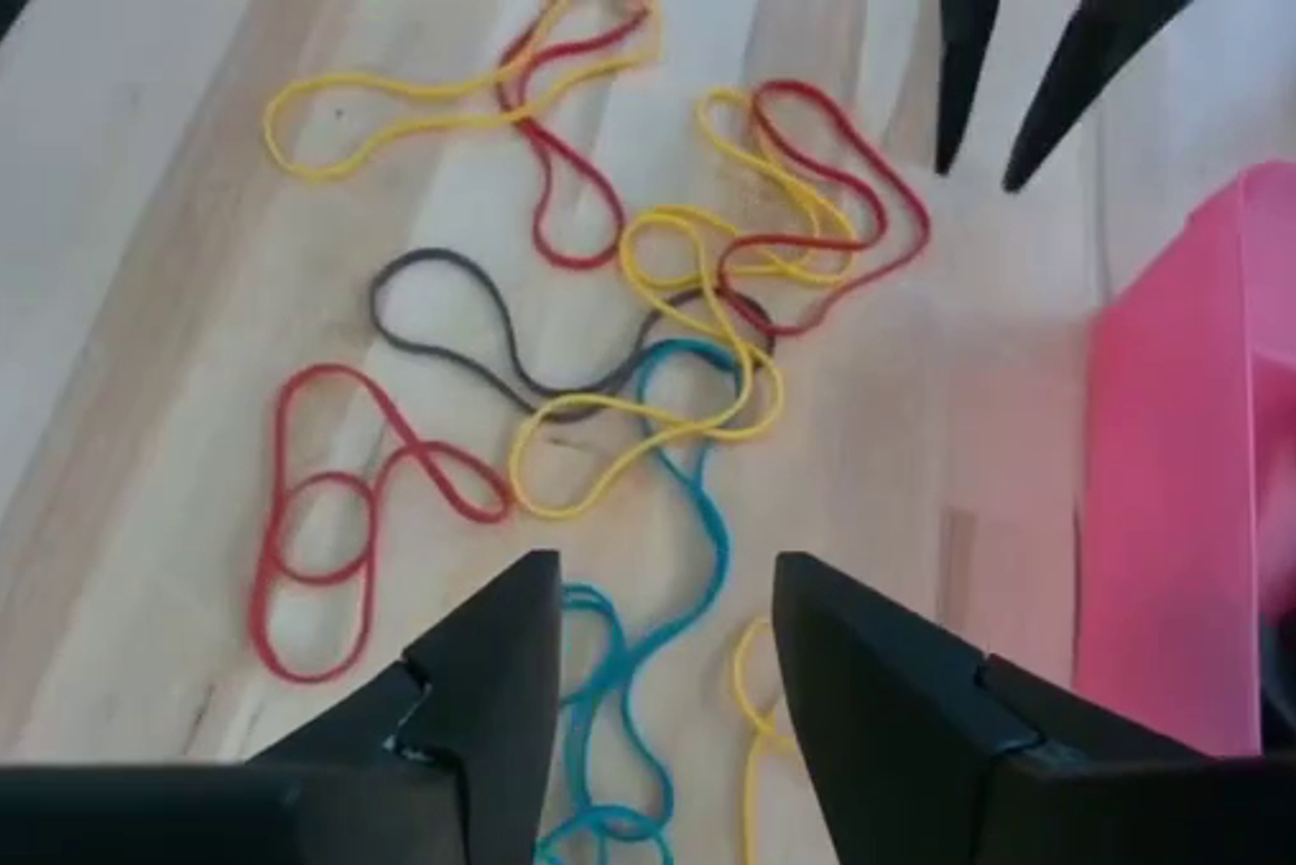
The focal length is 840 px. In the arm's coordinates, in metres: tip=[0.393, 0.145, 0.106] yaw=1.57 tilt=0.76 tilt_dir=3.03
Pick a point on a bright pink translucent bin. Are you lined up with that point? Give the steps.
Bright pink translucent bin: pixel (1279, 304)
Spot straight below the gripper: (604, 700)
Offset right in the image ≈ 0.219 m
Offset up in the image ≈ 0.124 m
Image right, in the arm's axes = (cos(yaw), sin(yaw)) = (cos(1.57), sin(1.57)) = (0.001, 1.000)
Image up, in the arm's axes = (-sin(yaw), cos(yaw)) = (-1.000, 0.001)
Move = offset right × image right + offset up × image up = 0.219 × (0.001, 1.000) + 0.124 × (-1.000, 0.001) = (-0.124, 0.219) m
Target = tip + move = (0.393, 0.145) + (-0.124, 0.219) = (0.269, 0.364) m
Distance to move = √((-0.124)² + 0.219²) = 0.252 m
Lined up (within 0.02 m)? 0.252 ≥ 0.02, so no
